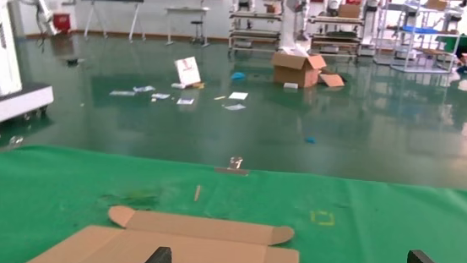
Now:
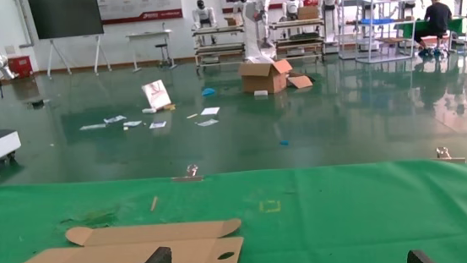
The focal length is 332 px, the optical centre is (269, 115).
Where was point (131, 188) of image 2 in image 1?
[173, 171]
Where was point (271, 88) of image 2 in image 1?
[302, 82]
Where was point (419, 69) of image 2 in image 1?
[454, 86]
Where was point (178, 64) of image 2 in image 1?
[210, 44]
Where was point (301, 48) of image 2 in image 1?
[335, 46]
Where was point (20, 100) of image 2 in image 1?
[56, 55]
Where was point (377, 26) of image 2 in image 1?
[417, 35]
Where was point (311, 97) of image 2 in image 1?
[338, 97]
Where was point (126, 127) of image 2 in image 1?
[154, 98]
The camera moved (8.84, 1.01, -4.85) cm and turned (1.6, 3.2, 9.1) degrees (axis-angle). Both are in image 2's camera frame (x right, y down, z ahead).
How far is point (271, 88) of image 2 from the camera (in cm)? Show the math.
In image 1: (302, 82)
Lens distortion: small
Without the rotation = (302, 82) rotated by (-1.6, -3.2, -9.1) degrees = (279, 88)
Shift in x = 279 − 271 = 8 px, too small to triangulate
Estimated depth ≈ 424.2 cm
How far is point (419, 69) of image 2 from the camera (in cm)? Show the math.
In image 1: (454, 86)
Lens distortion: small
Without the rotation = (454, 86) rotated by (-1.6, -3.2, -9.1) degrees = (424, 69)
Shift in x = 424 − 419 = 5 px, too small to triangulate
Estimated depth ≈ 561.6 cm
